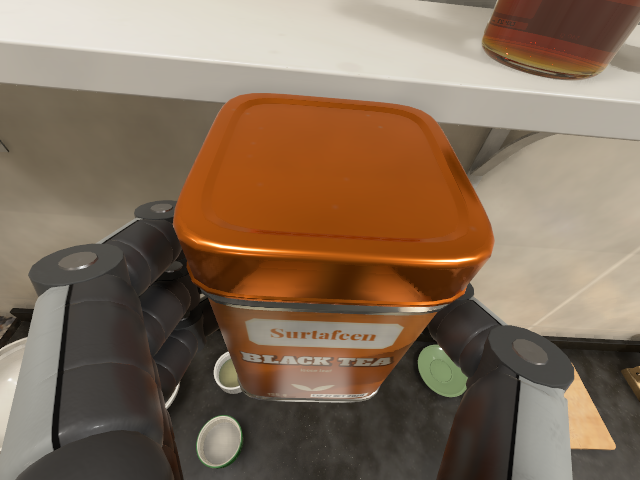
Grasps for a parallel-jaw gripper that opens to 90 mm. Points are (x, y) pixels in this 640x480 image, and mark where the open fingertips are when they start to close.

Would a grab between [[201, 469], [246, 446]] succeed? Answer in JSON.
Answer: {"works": true}

